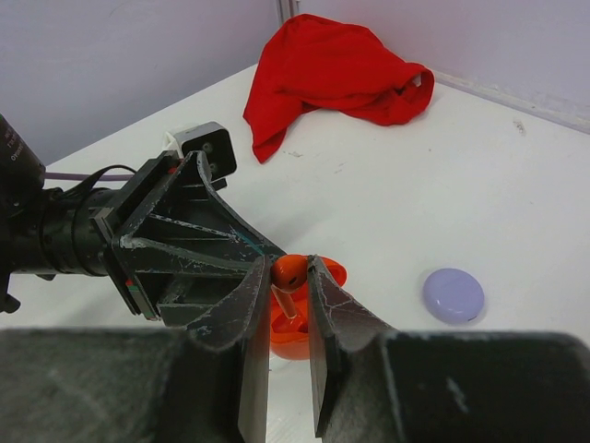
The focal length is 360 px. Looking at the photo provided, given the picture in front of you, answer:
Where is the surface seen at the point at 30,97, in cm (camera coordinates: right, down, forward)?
(-38.3, -18.2, 51.6)

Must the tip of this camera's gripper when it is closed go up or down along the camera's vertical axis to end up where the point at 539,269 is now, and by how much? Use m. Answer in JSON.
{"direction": "down", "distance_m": 0.026}

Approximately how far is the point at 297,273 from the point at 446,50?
0.508 meters

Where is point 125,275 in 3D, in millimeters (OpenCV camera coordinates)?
(-91, 28, 192)

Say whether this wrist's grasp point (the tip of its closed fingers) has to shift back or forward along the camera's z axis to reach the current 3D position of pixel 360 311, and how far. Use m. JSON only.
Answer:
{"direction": "back", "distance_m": 0.062}

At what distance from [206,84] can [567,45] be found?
21.75 inches

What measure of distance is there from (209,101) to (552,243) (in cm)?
51.7

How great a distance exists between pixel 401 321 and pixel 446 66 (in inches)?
16.01

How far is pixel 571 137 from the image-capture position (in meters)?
0.435

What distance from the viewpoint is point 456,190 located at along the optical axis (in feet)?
1.319

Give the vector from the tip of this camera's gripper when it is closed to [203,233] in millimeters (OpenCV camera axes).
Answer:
(-47, -11, 42)

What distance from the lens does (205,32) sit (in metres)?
0.625

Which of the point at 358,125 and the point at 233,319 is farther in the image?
the point at 358,125

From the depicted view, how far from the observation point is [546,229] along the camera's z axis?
35.3 centimetres

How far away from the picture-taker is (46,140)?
1.835 ft

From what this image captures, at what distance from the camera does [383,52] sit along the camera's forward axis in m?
0.519

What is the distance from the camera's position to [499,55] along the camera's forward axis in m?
0.462

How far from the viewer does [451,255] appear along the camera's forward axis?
0.347m

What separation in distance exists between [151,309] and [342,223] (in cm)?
23.3

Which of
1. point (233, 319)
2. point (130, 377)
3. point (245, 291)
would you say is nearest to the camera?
point (130, 377)

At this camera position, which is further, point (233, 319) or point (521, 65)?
point (521, 65)

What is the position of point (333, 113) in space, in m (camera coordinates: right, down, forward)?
(0.057, -0.161, 0.532)

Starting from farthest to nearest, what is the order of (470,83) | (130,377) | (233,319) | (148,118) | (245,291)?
(148,118) > (470,83) > (245,291) > (233,319) > (130,377)

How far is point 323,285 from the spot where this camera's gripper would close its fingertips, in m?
0.043

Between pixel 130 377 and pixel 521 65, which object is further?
pixel 521 65

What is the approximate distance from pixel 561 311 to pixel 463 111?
30.4cm

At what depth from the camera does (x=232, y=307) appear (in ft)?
0.300
